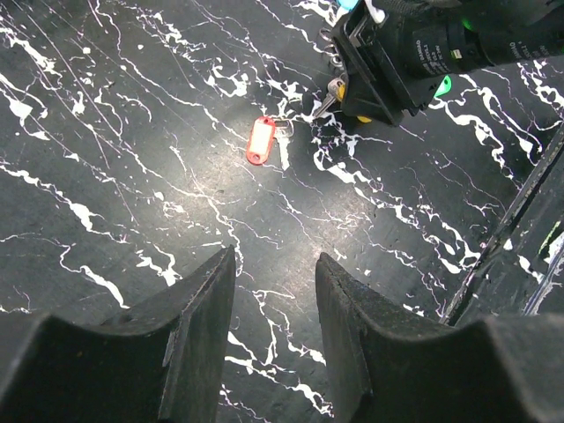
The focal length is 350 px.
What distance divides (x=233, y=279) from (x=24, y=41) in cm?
32.5

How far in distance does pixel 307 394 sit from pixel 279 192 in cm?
19.6

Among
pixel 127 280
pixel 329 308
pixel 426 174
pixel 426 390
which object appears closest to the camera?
pixel 426 390

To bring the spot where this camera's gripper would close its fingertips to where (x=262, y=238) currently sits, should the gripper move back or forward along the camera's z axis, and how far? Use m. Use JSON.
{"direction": "forward", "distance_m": 0.186}

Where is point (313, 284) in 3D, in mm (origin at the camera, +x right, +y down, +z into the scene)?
(37, 69, 340)

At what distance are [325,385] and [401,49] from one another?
0.301 meters

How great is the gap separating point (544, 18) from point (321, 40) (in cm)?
23.0

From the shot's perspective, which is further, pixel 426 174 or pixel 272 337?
pixel 426 174

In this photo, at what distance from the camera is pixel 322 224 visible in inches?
13.68

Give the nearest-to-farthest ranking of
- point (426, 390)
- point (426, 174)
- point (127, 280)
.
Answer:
point (426, 390), point (127, 280), point (426, 174)

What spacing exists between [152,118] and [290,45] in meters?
0.161

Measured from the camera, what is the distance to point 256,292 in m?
0.329

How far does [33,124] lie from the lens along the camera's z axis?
12.03 inches

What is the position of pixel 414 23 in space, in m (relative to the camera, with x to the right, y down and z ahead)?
(0.096, -0.131, 0.235)

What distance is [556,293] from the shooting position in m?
0.391

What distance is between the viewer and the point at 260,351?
0.325 m

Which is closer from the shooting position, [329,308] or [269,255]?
[329,308]

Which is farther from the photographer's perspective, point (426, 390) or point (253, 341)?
point (253, 341)

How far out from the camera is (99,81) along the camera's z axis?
320mm

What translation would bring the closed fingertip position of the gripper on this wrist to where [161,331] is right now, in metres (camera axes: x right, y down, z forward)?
(-0.019, 0.002, -0.088)

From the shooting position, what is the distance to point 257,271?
0.331 metres

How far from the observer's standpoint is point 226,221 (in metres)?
0.330

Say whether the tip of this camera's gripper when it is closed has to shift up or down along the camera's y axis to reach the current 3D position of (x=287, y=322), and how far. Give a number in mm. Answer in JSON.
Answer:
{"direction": "down", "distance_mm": 86}

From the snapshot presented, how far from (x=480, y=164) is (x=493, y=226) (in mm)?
71

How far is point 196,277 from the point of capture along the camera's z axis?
108 mm

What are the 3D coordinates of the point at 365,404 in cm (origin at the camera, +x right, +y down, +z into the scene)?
(1.8, 3.7, 6.7)

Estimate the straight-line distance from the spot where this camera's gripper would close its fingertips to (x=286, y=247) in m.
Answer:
0.190
